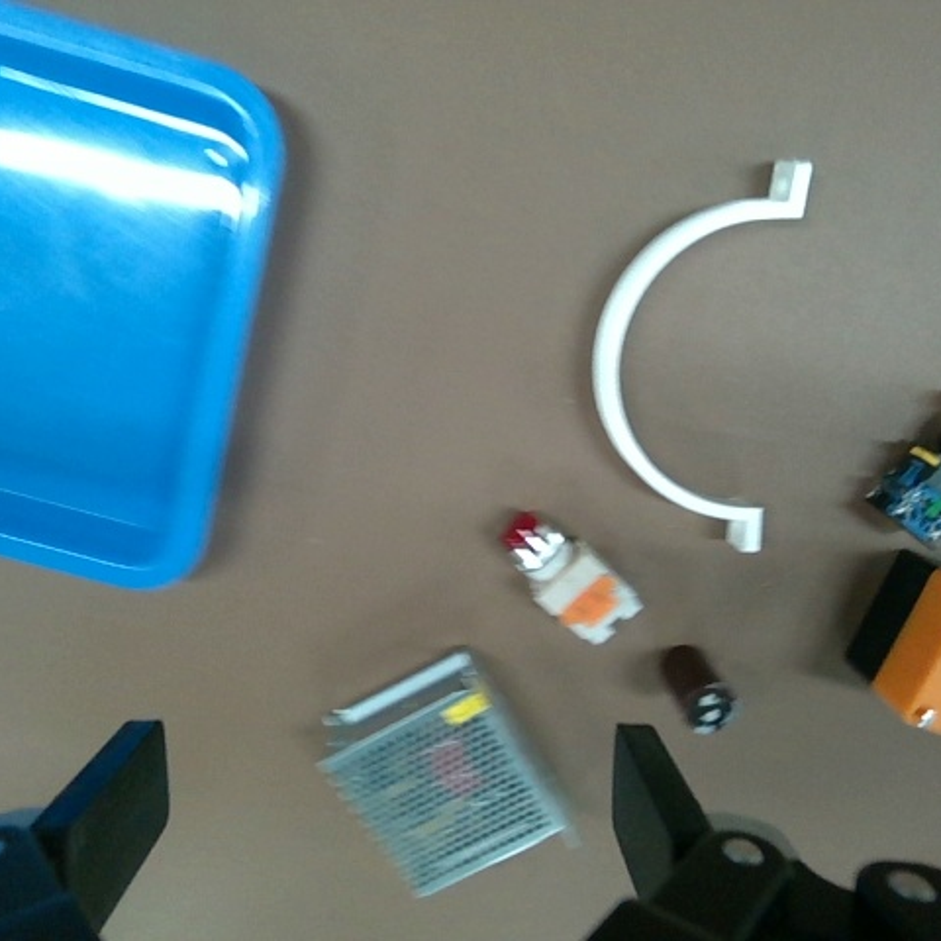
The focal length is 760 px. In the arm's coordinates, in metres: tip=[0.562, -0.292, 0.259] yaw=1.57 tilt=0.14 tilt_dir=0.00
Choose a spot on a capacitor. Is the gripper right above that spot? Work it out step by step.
Capacitor: at (700, 689)
Where the gripper would land: (418, 481)
Gap right in the image ≈ 0.149 m
Gap up in the image ≈ -0.105 m
Image right, in the arm's axes = (cos(yaw), sin(yaw)) = (cos(1.57), sin(1.57)) = (0.001, 1.000)
Image up, in the arm's axes = (-sin(yaw), cos(yaw)) = (-1.000, 0.001)
Move = gap right · image right + gap up · image up = 0.149 · (0.001, 1.000) + (-0.105) · (-1.000, 0.001) = (0.105, 0.149) m
Goal = tip + move = (0.562, -0.292) + (0.105, 0.149) = (0.667, -0.143) m
Length of the move = √(0.105² + 0.149²) = 0.182 m
Lined up (within 0.02 m)? 0.182 ≥ 0.02, so no
